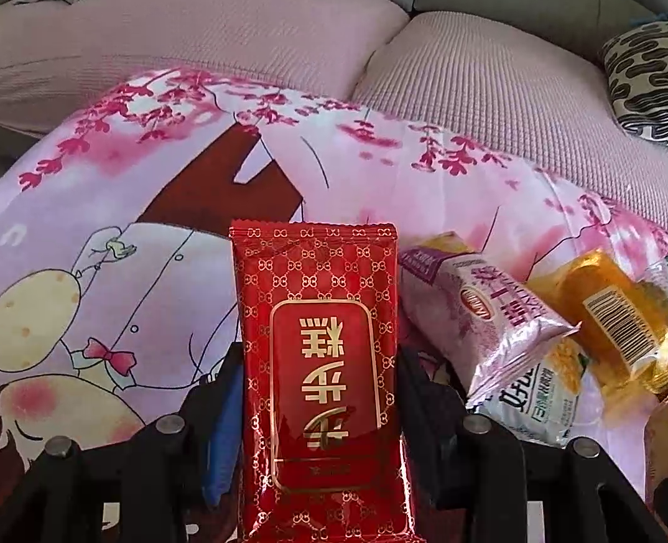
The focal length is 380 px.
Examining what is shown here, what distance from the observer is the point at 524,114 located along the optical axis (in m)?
0.35

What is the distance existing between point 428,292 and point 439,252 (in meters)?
0.02

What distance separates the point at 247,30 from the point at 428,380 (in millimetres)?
514

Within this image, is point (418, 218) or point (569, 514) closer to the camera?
point (569, 514)

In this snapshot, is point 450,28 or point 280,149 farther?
point 450,28

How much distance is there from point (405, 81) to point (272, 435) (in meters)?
0.40

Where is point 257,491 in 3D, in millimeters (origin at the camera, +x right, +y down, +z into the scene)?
(-21, 61, 93)

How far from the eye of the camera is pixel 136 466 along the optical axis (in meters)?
0.06

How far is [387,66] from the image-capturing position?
1.390ft

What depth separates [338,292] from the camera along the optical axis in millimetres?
121

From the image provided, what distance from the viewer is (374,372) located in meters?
0.11

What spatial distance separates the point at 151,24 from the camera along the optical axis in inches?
17.40

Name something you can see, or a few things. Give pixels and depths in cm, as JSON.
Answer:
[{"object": "pink cartoon cloth", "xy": [84, 276], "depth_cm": 16.9}, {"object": "purple packet", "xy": [482, 320], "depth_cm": 14.2}, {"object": "red cake packet", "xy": [321, 375], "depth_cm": 11.0}]

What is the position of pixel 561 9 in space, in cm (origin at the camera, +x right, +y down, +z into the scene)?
(50.1, -55.7, 57.0)

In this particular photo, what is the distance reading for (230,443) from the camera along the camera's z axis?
0.08 meters

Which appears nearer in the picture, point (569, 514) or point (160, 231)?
point (569, 514)

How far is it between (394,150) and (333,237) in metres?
0.18

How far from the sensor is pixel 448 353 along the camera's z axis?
154 mm
